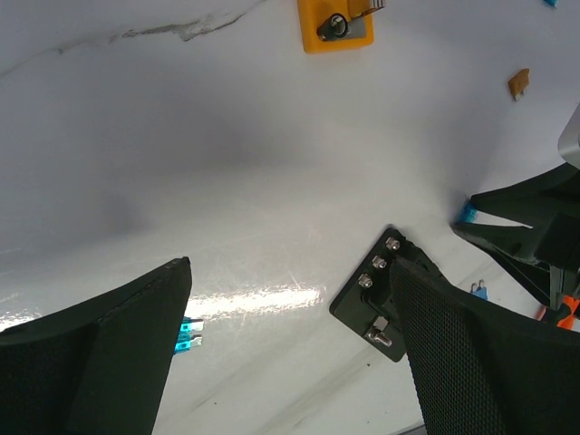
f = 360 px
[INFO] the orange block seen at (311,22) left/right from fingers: 17mm to the right
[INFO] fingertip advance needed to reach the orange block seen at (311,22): 102mm
